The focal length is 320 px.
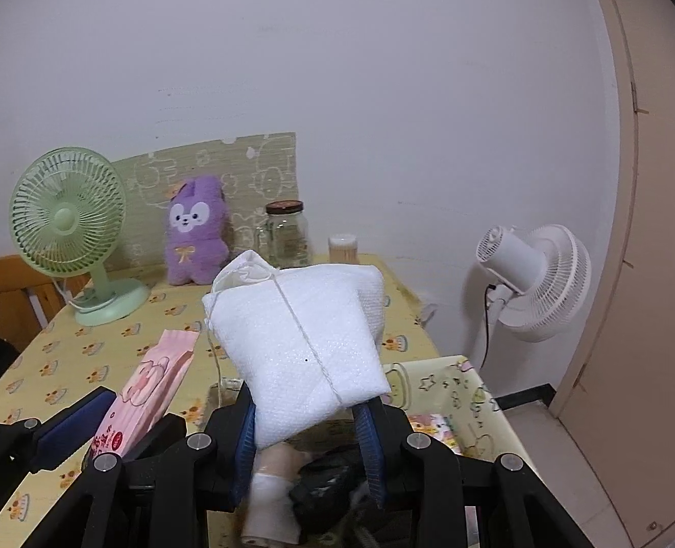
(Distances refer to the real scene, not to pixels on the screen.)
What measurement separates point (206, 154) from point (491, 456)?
0.687 m

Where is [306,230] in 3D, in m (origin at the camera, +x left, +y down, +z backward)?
(0.058, -0.081, -0.587)

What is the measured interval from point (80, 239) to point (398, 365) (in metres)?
0.484

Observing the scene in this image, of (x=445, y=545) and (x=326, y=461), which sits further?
(x=326, y=461)

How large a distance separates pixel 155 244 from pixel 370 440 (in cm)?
72.8

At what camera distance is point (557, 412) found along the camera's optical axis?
1.030 m

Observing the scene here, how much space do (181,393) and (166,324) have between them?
178 millimetres

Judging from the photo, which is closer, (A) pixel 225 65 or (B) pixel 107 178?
(B) pixel 107 178

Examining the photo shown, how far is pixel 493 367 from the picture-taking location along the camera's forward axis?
38.36 inches

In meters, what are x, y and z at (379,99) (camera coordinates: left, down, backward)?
(-0.097, -0.378, -0.605)

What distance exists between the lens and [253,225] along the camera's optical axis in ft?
2.219

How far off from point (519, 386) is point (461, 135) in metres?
0.967

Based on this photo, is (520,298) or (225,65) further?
(520,298)

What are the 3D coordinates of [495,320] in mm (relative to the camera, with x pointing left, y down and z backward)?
(-381, 103, -681)

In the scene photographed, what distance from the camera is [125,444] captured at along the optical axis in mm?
85

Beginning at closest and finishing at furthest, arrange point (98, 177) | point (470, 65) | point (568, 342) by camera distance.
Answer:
point (98, 177) → point (470, 65) → point (568, 342)

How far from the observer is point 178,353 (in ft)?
0.392

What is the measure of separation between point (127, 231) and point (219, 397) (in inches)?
24.72

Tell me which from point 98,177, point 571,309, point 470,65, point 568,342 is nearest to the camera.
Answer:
point 98,177

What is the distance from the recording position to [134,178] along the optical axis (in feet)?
1.910

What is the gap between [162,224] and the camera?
63.7 centimetres

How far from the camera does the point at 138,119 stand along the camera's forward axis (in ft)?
1.743

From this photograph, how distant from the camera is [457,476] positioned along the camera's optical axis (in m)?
0.059
